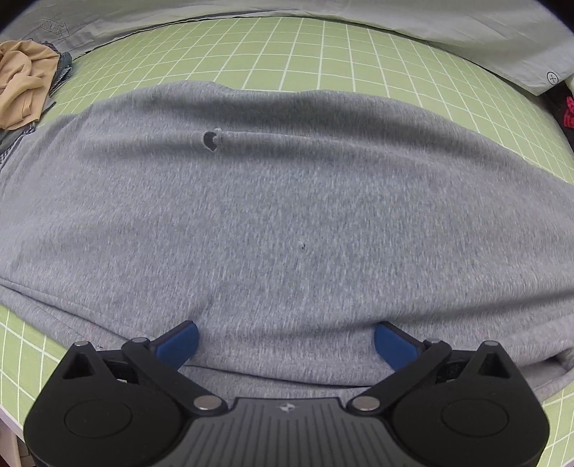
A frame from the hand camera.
The depth of point (110, 239) is 0.161 metres.
The depth of the green grid mat seen at (323, 54) is 0.264 metres.
The depth of point (233, 195) is 0.173 metres.
The depth of point (203, 441) is 0.046 metres.
The depth of point (325, 227) is 0.168 metres.
The depth of point (238, 93) is 0.181 metres.
Looking through the camera, point (431, 57) is about 0.287 metres away.
In the real scene, point (238, 93) and the green grid mat seen at (323, 54) are separated by 0.177 metres, point to point.
